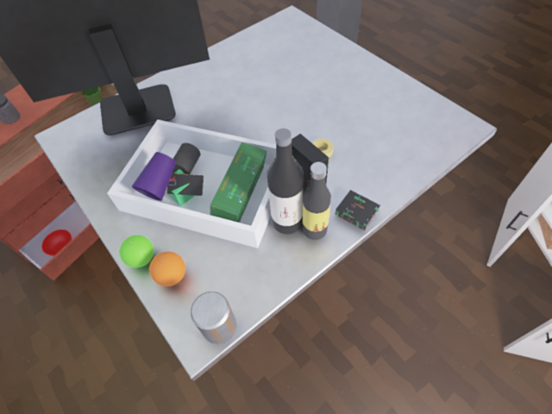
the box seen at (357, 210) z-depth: 944 millimetres
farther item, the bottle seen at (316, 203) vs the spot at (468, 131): the spot at (468, 131)
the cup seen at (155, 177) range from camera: 911 millimetres
